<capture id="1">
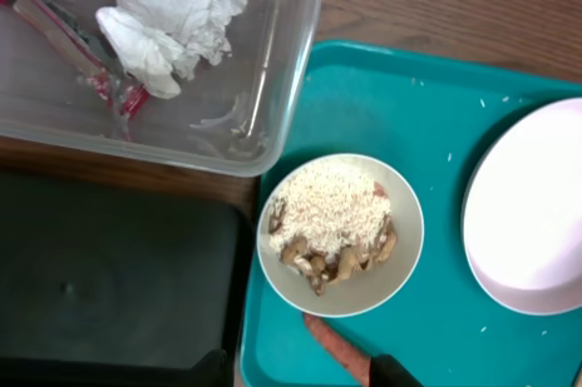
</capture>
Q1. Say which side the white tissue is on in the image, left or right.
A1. left

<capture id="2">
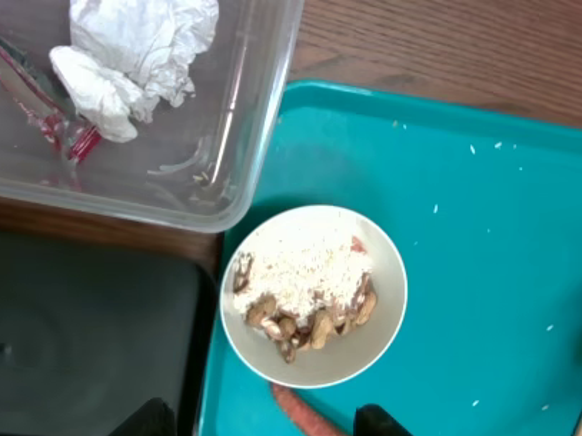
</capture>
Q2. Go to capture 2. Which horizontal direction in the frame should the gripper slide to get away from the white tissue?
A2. right

